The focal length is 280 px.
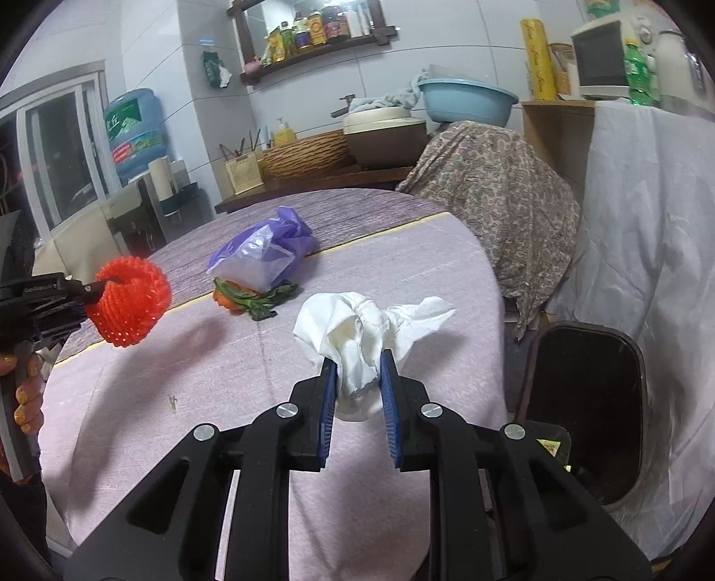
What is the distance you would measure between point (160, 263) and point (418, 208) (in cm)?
55.1

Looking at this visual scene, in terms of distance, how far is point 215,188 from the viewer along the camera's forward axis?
1.006m

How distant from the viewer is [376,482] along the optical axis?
12.1 centimetres

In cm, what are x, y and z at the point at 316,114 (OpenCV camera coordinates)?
(-19.3, -82.6, 109.5)

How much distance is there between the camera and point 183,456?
0.154 feet

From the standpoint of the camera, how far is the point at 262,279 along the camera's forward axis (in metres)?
0.260

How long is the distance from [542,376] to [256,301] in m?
0.493

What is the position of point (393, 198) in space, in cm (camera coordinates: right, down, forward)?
(6.5, -16.5, 47.7)

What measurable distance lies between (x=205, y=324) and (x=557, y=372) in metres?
0.565

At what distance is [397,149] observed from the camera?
71.1 cm

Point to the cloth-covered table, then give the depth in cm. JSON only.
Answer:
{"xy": [179, 358], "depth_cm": 23.4}

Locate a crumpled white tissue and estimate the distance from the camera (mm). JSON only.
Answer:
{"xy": [362, 331], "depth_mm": 110}

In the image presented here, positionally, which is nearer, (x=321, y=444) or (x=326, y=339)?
(x=321, y=444)

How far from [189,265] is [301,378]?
15.20 inches

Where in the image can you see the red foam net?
(129, 309)

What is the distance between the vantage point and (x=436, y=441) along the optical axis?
0.065m

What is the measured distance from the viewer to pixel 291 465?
2.41 inches

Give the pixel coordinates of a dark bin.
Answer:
(586, 416)

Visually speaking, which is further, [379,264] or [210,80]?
[210,80]

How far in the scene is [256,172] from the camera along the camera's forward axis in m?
1.052

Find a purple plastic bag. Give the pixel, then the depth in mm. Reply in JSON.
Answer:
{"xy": [264, 250], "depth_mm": 244}

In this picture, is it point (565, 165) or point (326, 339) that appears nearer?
point (326, 339)
